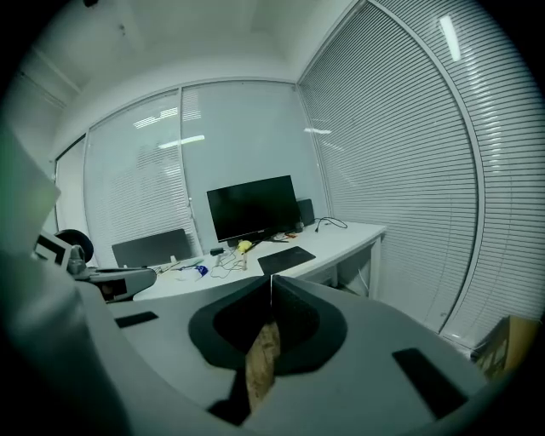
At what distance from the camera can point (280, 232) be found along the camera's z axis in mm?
1066

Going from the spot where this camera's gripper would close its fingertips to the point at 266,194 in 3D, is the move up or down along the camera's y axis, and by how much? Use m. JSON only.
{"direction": "up", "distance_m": 0.205}

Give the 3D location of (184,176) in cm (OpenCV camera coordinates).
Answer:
(-70.1, -31.2, 87.2)

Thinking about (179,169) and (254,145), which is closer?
(179,169)

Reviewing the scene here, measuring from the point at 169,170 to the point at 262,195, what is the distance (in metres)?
0.795

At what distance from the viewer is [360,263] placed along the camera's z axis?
1009 millimetres

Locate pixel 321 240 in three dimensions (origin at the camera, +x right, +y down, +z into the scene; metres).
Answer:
(0.309, 0.156, 0.786)

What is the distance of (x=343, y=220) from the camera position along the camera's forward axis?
1.135 meters

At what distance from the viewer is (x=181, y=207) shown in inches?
34.68

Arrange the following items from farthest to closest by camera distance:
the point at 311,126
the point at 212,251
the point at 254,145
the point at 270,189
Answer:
the point at 311,126 > the point at 254,145 > the point at 270,189 > the point at 212,251

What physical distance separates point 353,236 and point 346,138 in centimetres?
77.7

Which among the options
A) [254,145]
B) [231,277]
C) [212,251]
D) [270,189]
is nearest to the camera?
[231,277]

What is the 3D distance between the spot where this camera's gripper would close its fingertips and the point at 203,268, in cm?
67.2

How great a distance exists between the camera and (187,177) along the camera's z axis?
88.9 cm

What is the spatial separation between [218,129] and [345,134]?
1.061 m

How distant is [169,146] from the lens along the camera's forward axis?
2.695 ft

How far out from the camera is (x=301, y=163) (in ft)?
3.805

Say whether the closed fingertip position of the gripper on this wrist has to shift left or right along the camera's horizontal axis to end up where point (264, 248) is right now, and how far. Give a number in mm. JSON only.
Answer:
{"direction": "left", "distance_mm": 54}

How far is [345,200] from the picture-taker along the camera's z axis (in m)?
1.061

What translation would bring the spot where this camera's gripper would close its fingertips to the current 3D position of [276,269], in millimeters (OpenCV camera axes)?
(21, 192, 457)

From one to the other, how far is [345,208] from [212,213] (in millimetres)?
1103

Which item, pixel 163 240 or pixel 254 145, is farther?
pixel 254 145

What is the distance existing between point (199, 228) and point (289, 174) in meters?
0.901

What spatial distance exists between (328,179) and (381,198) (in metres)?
0.570

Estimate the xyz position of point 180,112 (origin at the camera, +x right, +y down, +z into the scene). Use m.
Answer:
(-0.833, -0.925, 0.807)

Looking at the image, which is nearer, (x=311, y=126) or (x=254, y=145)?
(x=254, y=145)

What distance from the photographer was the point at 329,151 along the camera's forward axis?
1082 millimetres
